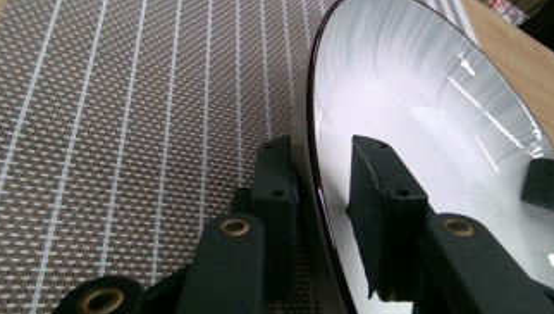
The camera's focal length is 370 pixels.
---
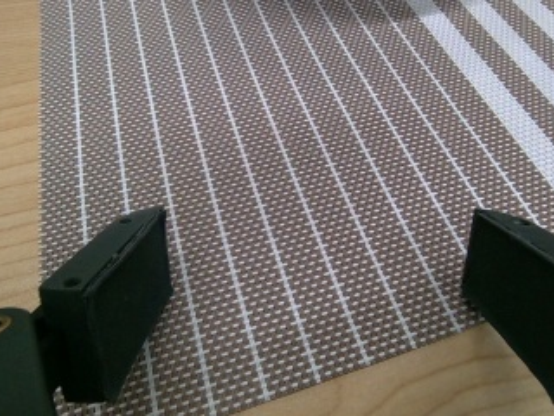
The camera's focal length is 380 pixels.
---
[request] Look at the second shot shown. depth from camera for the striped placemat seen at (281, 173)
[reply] 12.0 cm
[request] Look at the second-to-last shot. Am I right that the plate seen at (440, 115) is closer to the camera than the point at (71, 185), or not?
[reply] No
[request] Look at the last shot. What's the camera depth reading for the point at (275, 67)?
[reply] 14.4 cm
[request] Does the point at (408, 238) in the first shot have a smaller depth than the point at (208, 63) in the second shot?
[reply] Yes
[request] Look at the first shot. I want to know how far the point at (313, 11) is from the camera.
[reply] 19.4 cm
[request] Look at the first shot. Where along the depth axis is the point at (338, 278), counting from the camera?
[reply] 7.0 cm
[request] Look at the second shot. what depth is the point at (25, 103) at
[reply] 13.6 cm
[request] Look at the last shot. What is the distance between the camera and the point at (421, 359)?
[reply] 9.3 cm
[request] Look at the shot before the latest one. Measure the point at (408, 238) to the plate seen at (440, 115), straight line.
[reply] 13.4 cm
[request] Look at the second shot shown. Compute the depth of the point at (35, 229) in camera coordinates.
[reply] 11.2 cm
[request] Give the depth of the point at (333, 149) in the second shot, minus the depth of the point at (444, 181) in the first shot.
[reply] -4.9 cm
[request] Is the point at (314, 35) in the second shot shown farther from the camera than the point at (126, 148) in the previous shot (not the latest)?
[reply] Yes
